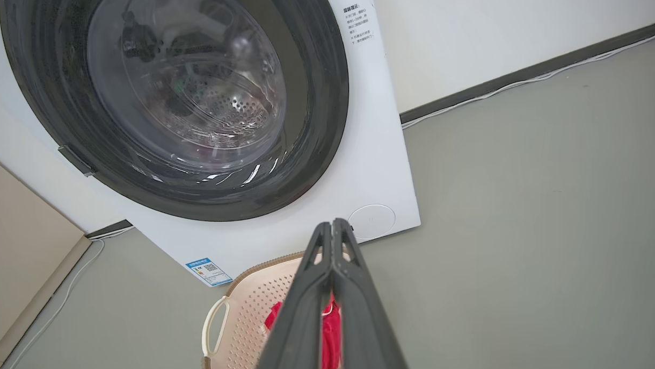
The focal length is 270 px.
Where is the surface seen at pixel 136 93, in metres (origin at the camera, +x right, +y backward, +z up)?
(-0.318, -0.424, 0.151)

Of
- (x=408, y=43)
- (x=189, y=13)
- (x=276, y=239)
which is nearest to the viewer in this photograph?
(x=189, y=13)

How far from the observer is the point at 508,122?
2.516 ft

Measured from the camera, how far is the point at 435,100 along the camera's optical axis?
0.919 m

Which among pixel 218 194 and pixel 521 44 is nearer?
pixel 218 194

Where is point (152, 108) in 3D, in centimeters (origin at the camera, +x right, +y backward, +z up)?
(-30.3, -44.5, 13.1)

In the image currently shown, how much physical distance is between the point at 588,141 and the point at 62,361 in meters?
1.643

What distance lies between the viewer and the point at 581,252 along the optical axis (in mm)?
452

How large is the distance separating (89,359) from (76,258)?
0.742 meters

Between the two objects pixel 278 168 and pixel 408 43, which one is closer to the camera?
pixel 278 168

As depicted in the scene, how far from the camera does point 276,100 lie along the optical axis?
1.415 feet

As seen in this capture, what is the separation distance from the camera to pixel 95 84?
1.277 ft

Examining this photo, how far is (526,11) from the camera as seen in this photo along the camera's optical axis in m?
0.753

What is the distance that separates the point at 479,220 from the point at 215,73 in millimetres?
601

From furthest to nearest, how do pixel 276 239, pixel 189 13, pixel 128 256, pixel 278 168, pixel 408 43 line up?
1. pixel 128 256
2. pixel 408 43
3. pixel 276 239
4. pixel 278 168
5. pixel 189 13

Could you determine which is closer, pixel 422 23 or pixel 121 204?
pixel 121 204

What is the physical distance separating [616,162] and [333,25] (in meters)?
0.679

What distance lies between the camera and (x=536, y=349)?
15.06 inches

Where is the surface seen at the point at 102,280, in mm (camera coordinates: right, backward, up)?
(-926, -1046, -396)

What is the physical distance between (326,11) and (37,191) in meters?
1.613

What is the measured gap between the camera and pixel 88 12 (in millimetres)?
324

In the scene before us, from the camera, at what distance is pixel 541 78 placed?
33.47 inches

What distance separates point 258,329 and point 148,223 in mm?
329
